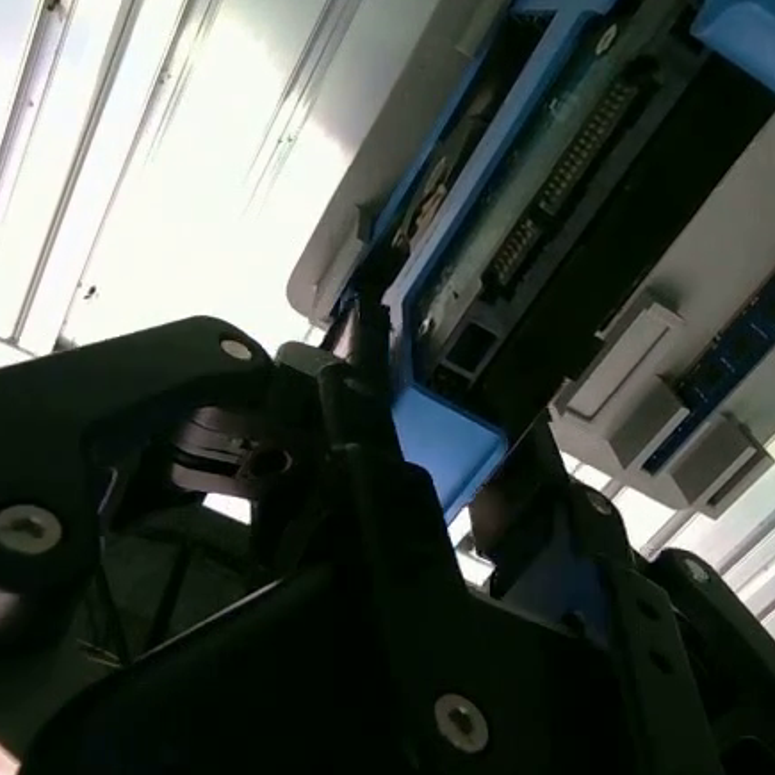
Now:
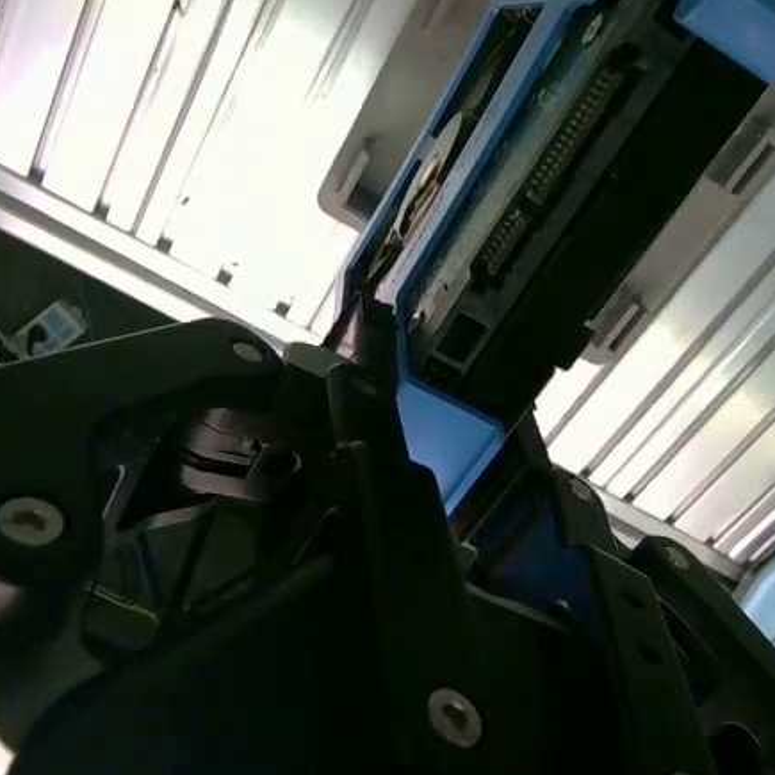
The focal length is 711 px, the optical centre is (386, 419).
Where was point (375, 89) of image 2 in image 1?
[370, 133]
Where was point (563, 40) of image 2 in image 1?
moved
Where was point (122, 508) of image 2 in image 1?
on the gripper
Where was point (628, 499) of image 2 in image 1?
hidden
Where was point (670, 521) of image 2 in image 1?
hidden
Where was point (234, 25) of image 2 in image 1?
[147, 34]
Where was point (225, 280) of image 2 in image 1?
hidden
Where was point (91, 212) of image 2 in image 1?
out of view
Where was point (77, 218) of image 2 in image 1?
out of view
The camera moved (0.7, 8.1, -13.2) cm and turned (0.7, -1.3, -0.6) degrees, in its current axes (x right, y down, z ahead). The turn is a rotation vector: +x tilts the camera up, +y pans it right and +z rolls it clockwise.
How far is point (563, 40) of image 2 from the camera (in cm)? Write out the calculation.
Same point in image 1: it moved, so can't triangulate
Depth by eye ≈ 12.6 cm
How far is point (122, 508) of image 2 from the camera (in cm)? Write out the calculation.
Same point in image 1: it moves with the camera, so can't triangulate
Depth by eye ≈ 9.6 cm
